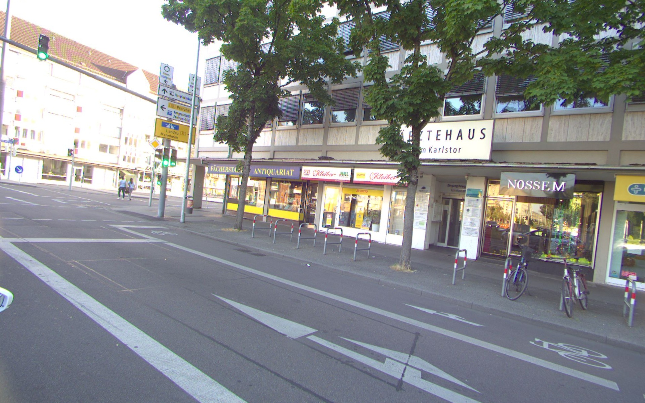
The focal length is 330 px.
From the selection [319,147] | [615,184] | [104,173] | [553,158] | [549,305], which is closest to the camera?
[549,305]

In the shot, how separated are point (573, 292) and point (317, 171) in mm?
10024

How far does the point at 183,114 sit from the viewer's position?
16038 mm

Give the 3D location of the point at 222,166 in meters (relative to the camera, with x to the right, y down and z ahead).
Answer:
(-5.61, -2.35, 18.30)

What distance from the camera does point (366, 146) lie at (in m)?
14.8

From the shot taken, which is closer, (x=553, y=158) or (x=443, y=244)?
(x=553, y=158)

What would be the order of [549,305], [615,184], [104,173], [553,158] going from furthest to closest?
[104,173] → [553,158] → [615,184] → [549,305]

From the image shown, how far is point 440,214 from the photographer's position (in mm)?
14538

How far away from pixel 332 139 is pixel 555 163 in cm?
901

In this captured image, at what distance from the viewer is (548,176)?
9560 mm

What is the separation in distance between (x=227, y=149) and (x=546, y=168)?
55.3 feet

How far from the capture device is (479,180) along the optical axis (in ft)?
39.4

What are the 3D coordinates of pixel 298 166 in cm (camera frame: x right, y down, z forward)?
(-121, -200, 1546)

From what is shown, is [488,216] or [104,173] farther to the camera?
[104,173]

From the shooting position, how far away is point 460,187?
14473mm

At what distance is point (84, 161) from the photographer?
49.6 m

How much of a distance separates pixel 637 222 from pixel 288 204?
51.0 ft

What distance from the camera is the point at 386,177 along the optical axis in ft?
41.0

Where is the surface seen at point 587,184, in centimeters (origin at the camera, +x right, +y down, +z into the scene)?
(804, -77, 1013)

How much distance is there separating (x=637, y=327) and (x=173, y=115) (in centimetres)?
1730

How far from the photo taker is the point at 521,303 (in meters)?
6.84

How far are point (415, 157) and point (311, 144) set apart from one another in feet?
28.1

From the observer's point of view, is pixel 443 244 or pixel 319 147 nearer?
pixel 443 244
